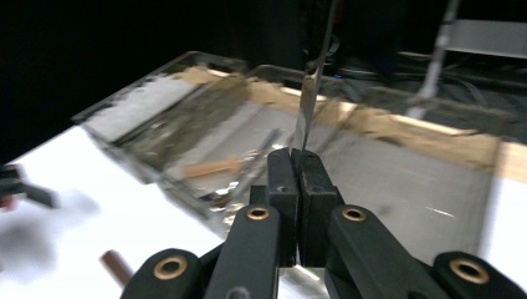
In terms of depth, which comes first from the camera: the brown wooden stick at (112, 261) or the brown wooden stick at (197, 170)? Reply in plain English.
the brown wooden stick at (112, 261)
